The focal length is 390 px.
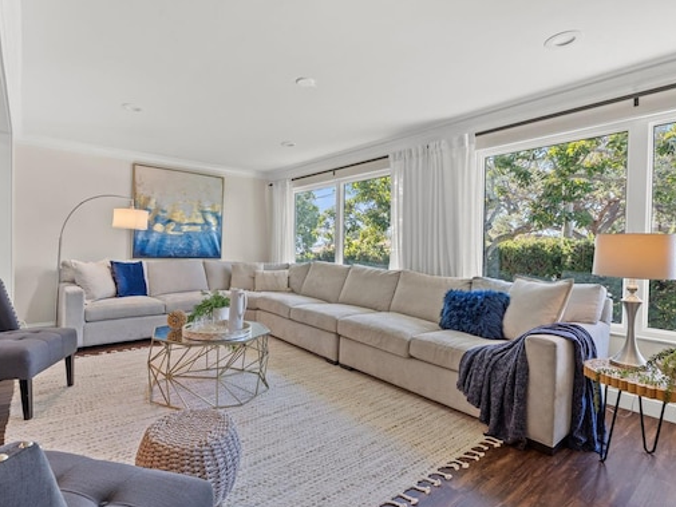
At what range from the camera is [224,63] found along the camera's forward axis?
2721mm

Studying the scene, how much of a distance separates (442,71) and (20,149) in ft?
15.6

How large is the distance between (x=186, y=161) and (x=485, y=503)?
5402 millimetres

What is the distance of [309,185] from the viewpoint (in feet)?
19.6

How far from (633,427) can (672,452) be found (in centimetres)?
35

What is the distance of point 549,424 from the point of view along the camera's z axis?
2180 mm

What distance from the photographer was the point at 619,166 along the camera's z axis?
317 cm

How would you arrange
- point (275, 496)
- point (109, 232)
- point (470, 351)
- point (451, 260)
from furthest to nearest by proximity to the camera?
point (109, 232), point (451, 260), point (470, 351), point (275, 496)

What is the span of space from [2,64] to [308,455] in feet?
9.08

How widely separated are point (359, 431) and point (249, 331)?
108 cm

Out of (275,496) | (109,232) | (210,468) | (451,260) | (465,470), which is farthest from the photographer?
(109,232)

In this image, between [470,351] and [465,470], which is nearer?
[465,470]

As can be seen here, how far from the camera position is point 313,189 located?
6.01 m

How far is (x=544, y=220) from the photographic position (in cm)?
355

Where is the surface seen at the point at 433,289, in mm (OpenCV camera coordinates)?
(879, 342, 3687)

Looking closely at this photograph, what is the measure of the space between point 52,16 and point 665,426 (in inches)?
179

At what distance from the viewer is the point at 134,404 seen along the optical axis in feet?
8.41

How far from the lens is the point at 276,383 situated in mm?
3102

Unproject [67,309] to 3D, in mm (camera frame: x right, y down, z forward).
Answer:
(-2706, 562, 3723)

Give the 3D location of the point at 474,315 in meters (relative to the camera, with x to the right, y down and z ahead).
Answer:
(1.04, 0.47, 3.03)

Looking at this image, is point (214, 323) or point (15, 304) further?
point (15, 304)

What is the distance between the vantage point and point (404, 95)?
3317 millimetres

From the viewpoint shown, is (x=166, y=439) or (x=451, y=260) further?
(x=451, y=260)
